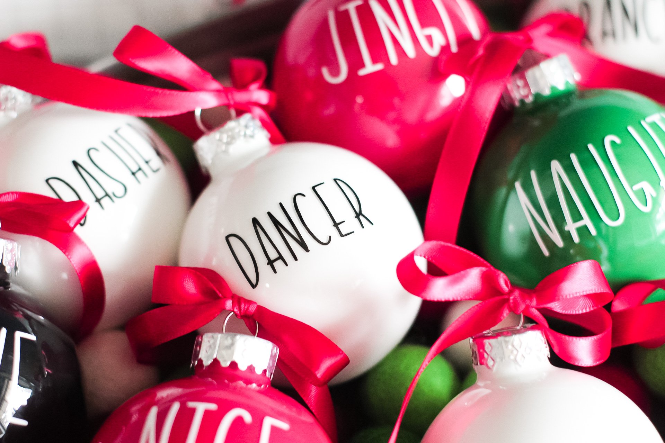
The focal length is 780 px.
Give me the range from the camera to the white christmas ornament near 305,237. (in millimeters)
Approximately 248 millimeters.
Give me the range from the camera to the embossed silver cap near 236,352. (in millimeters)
Approximately 232 millimeters.
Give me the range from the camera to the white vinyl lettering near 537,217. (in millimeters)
Approximately 260 millimeters.
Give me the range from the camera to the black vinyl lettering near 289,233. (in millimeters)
Approximately 248 millimeters.
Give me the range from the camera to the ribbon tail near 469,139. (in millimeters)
Approximately 281 millimeters.
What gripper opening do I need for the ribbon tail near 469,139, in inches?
About 0.5 inches.
